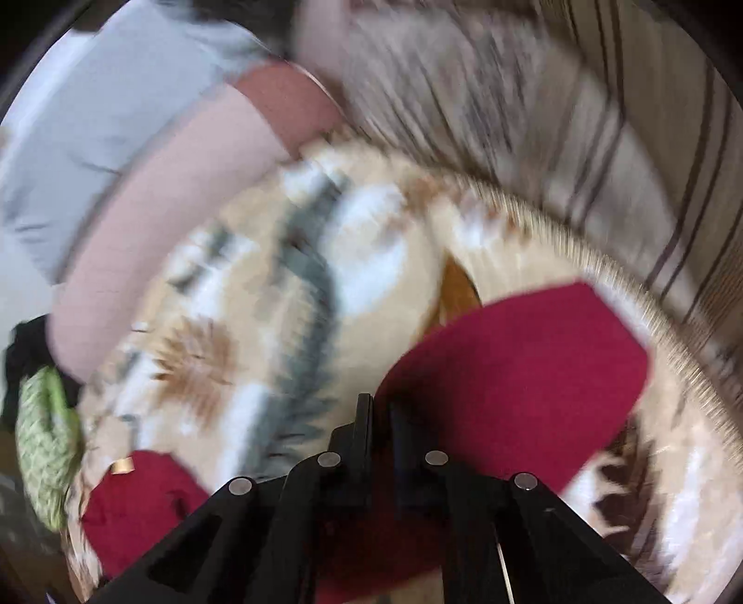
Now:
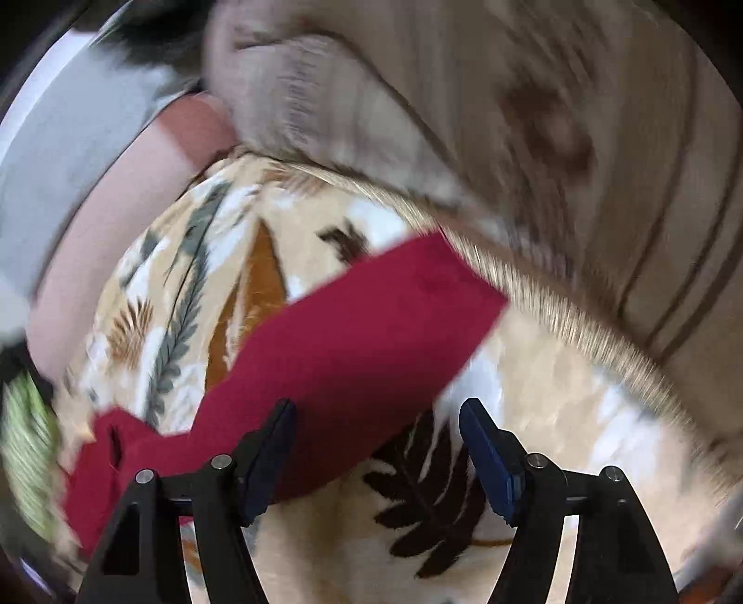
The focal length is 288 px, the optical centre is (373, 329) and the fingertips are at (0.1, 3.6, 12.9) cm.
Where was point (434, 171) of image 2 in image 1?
[672, 263]
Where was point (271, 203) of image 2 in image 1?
[458, 235]
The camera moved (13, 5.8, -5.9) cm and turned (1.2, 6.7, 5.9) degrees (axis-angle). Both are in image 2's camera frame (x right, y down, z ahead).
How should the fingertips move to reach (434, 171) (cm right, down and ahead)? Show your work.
Same point in image 1: (672, 263)
Lens distortion: too large to triangulate
Depth by eye ≈ 17.7 cm
Right of the camera ≈ 4.3 cm
Down from the camera ≈ -11.2 cm
Offset = (right, down, depth) - fingertips = (4.3, -11.2, 17.7) - (0.1, 3.6, 12.9) = (4.2, -14.8, 4.8) cm
Between the fingers? no
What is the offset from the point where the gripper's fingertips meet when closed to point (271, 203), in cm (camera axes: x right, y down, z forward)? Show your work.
Same point in image 1: (458, 235)
Lens distortion: too large to triangulate
Depth by eye ≈ 25.7 cm
Right of the camera ≈ -10.2 cm
Down from the camera ≈ -12.8 cm
Offset = (right, down, depth) - fingertips = (-10.2, -12.8, 25.7) - (0.1, 3.6, 12.9) = (-10.3, -16.4, 12.8) cm
Between the fingers? no
